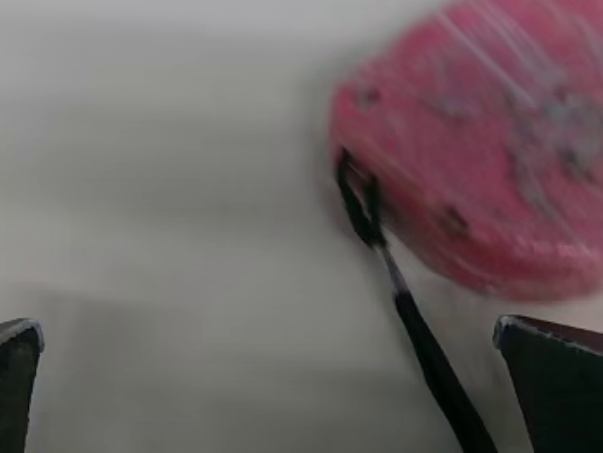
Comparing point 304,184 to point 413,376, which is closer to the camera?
point 413,376

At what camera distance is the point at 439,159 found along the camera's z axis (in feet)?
0.393

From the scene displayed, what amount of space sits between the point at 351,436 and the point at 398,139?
0.051 meters

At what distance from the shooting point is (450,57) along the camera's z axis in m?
0.134

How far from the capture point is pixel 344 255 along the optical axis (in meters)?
0.128

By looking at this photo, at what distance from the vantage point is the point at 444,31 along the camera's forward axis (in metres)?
0.137

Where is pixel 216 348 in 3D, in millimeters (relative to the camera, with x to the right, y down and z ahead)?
(-15, 21, 117)

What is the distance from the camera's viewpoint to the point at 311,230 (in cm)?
13.1

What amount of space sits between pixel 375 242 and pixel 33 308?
0.064 meters

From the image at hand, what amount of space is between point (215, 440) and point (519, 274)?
56 mm

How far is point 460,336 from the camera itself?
12.0 centimetres

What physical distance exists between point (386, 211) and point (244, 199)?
1.10 inches

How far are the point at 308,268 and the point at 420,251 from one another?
0.020m

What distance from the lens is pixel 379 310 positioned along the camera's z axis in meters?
0.122

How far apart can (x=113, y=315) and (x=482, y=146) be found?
7.1cm

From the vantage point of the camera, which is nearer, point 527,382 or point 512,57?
point 527,382

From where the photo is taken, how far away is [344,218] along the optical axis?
5.23 inches

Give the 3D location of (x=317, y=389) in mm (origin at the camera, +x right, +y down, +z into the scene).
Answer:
(2, 27, 113)

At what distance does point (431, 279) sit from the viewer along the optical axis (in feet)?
0.413

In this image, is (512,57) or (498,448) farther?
(512,57)

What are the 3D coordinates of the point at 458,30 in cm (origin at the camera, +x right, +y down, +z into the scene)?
(2.9, -3.7, 13.8)
